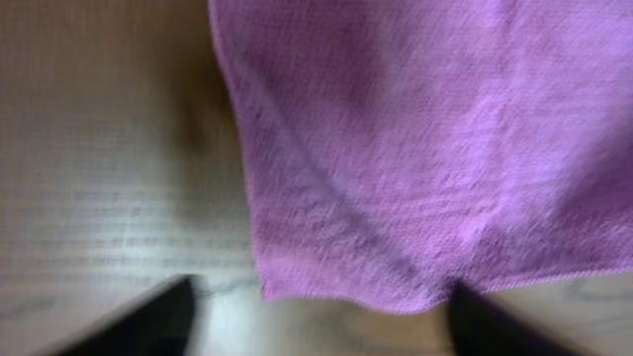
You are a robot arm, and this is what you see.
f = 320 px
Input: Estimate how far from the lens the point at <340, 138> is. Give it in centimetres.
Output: The distance between the lens and the point at <340, 138> is 15.6 centimeters.
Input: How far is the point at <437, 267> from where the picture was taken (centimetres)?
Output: Measured from the camera, the point at <437, 267> is 19.1 centimeters away.
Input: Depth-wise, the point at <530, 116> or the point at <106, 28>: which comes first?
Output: Between the point at <106, 28> and the point at <530, 116>, the nearer to the camera turns out to be the point at <106, 28>.
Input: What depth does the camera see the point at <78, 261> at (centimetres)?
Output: The depth of the point at <78, 261> is 13.4 centimeters.
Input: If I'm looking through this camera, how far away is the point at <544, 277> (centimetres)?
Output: The camera sees the point at <544, 277> at a depth of 20.5 centimeters.
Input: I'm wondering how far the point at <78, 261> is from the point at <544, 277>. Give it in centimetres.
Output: The segment joining the point at <544, 277> and the point at <78, 261> has a length of 25.9 centimeters.
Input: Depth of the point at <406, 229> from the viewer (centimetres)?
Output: The point at <406, 229> sits 17.9 centimeters from the camera.
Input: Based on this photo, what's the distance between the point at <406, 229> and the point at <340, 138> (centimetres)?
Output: The estimated distance from the point at <340, 138> to the point at <406, 229> is 6.6 centimeters.
